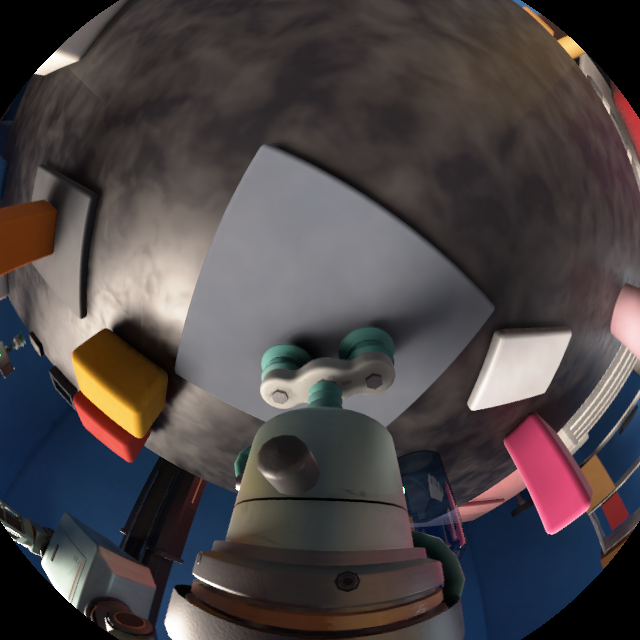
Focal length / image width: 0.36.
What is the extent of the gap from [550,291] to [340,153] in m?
0.202

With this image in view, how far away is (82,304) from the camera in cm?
13.8

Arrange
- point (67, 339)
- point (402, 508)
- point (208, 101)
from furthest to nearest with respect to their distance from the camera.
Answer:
1. point (67, 339)
2. point (208, 101)
3. point (402, 508)

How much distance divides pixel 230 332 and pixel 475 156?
196 millimetres

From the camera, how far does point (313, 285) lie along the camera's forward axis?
124 millimetres

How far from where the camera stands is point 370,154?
0.331 ft

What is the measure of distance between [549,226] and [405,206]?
0.133m

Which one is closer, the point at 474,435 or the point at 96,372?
the point at 96,372

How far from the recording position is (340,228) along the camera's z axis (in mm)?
111

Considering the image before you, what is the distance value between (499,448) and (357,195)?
362 mm

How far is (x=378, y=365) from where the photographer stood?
0.102 m

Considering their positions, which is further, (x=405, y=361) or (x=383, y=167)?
(x=405, y=361)

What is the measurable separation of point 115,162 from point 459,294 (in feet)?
0.886

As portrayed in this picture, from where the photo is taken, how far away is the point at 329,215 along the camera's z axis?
0.355 ft

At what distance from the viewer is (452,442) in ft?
0.659

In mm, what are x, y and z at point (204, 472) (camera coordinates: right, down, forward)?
(-171, 226, 254)

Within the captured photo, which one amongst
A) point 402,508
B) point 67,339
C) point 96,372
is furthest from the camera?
point 67,339

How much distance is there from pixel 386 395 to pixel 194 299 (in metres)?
0.148

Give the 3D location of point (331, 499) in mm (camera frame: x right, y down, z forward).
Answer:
(2, 38, 38)

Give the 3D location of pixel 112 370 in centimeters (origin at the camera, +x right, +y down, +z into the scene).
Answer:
(-16.9, 4.1, 12.8)

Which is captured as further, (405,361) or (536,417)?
(536,417)

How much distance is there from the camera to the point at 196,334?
141 millimetres

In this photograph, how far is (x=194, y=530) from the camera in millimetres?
978
